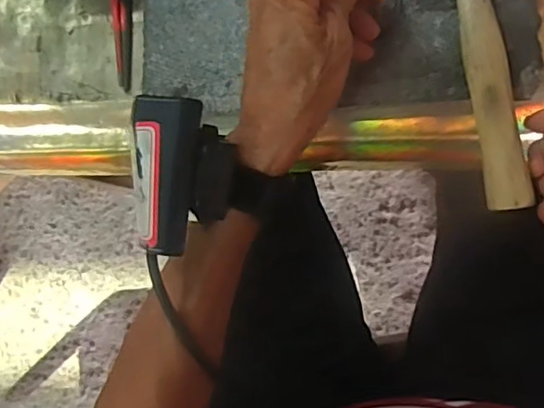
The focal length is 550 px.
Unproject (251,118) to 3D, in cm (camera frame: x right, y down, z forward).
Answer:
(-1.1, -4.2, 26.8)

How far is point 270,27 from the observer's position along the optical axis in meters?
0.26

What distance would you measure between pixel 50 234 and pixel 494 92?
2.683 feet

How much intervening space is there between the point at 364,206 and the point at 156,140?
72.7 centimetres

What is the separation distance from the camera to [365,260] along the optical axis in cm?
92.8

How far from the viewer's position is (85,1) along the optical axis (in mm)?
412

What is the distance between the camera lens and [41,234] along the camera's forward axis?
0.95m

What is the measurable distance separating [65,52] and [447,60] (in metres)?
0.28

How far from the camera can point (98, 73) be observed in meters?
0.41

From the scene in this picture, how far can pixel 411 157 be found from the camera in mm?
428

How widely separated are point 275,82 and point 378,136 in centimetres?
17.6

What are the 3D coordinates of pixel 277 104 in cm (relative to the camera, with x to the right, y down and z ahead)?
(0.2, -4.7, 25.9)

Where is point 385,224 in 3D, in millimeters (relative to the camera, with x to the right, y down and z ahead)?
(182, 30, 931)

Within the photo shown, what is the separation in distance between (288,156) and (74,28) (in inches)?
9.72

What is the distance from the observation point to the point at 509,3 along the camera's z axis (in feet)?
1.12

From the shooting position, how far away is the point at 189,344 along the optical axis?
0.27 m

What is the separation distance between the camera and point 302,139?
26.1cm
